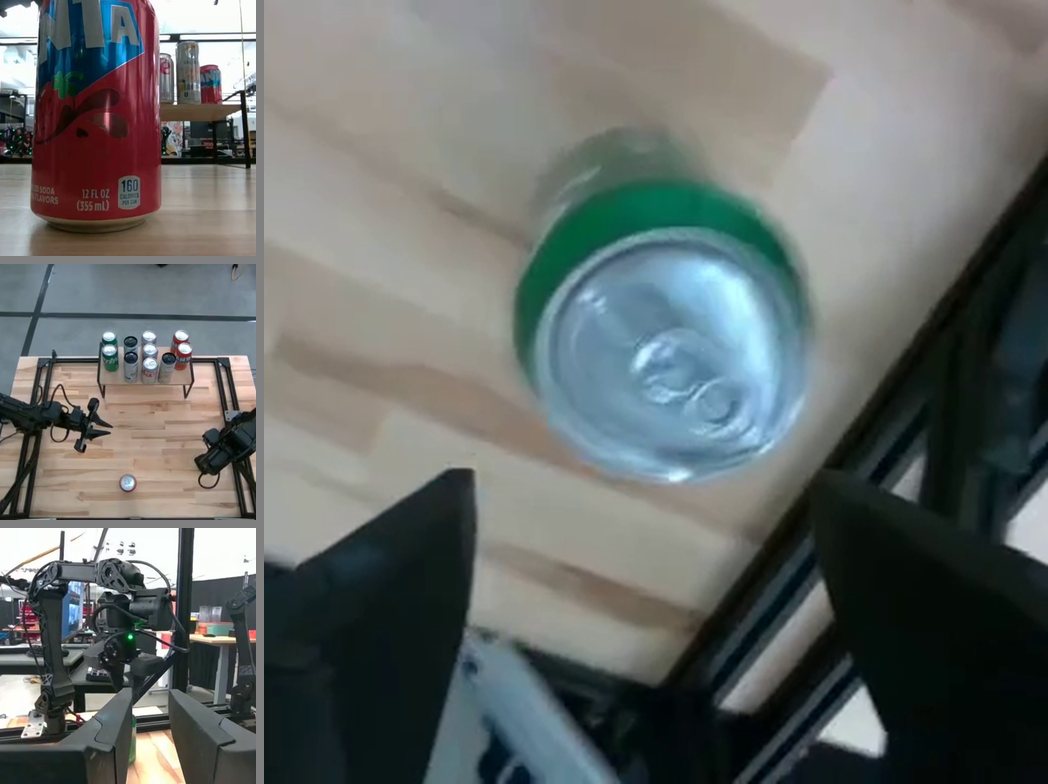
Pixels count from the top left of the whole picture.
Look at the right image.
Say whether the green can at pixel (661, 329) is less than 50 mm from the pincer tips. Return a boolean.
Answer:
True
